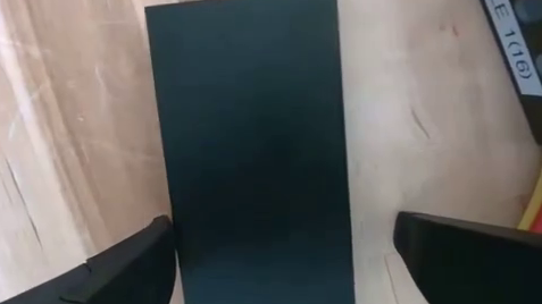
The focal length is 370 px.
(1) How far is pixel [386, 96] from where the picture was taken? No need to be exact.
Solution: 10 centimeters
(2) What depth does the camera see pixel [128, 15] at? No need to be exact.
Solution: 10 centimeters
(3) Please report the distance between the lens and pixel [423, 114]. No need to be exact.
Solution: 10 centimeters
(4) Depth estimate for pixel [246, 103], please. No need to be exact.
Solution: 9 centimeters
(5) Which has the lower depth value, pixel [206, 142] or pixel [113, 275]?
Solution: pixel [113, 275]
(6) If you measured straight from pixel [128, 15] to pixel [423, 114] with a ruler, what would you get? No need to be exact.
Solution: 8 centimeters
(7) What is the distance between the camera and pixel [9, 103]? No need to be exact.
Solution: 10 centimeters
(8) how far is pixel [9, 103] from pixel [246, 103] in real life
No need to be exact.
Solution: 7 centimeters
